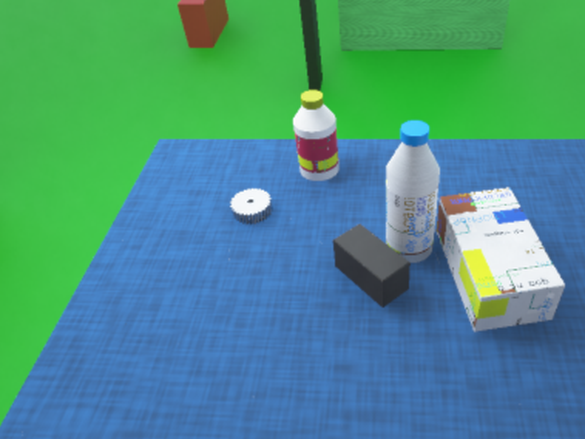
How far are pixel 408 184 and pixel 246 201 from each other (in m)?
0.263

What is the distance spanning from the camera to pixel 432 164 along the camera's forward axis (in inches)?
22.22

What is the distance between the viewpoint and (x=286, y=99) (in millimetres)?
2326

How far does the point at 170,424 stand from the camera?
1.752ft

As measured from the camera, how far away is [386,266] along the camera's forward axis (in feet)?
1.912

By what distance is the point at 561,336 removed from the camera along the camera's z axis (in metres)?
0.540

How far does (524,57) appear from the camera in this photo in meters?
2.390

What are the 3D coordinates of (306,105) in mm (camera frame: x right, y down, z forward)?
(22, -155, 725)

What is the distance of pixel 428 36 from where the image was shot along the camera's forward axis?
2.492m

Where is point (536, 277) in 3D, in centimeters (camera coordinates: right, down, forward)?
(26.1, 6.1, 52.7)

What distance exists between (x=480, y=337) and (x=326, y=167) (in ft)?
1.123

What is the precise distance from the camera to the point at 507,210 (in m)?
0.606

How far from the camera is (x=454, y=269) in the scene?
611mm

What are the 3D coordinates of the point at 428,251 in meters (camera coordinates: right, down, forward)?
(0.173, 0.040, 0.644)
